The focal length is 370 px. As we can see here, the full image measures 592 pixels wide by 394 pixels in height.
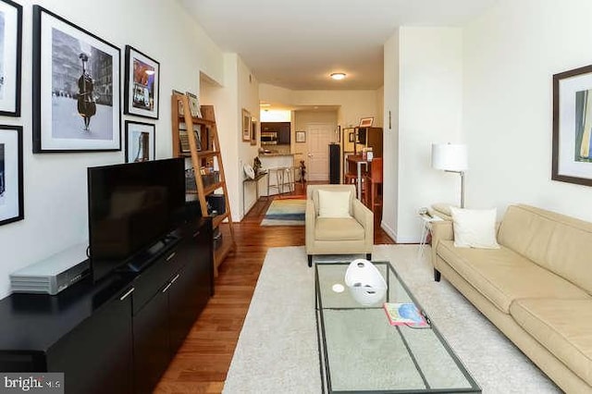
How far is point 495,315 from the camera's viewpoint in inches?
92.6

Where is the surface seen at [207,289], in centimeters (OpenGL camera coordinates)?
(-74, -77, -307)

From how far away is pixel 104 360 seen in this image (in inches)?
57.2

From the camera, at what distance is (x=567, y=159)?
2.88 meters

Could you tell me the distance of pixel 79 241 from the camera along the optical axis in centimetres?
215

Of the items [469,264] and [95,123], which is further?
[469,264]

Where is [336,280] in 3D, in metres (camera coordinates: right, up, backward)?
(0.29, -0.61, -2.69)

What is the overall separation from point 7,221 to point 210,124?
294cm

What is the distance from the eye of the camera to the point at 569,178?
9.37 feet

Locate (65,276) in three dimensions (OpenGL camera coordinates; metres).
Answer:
(-1.03, -0.35, -1.65)

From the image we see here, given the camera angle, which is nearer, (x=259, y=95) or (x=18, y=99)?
(x=18, y=99)

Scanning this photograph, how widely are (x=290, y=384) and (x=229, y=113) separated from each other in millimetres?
4934

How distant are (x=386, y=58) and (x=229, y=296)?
4161 mm

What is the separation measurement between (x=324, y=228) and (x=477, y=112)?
92.3 inches

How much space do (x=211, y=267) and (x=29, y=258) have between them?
1.57 m

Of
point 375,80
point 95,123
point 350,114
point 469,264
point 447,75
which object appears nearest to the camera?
point 95,123

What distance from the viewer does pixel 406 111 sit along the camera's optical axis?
479 centimetres

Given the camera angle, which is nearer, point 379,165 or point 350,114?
point 379,165

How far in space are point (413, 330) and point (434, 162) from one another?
2.49 m

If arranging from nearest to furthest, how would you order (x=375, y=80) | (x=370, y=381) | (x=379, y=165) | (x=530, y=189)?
(x=370, y=381) < (x=530, y=189) < (x=379, y=165) < (x=375, y=80)

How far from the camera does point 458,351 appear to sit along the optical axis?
7.50ft

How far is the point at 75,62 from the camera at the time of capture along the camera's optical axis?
205 cm

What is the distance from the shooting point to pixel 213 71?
5.35m
